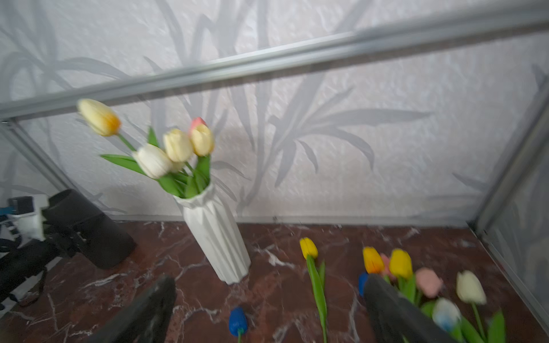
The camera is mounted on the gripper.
> If a box is put right beside the white ribbed vase on its right-hand side in the picture, is it horizontally closer to the yellow tulip @ [309, 248] than the white ribbed vase is?
Yes
> If the yellow tulip @ [309, 248] shifted slightly right in the frame, would the horizontal distance between the yellow tulip @ [309, 248] and the white ribbed vase shrink?
No
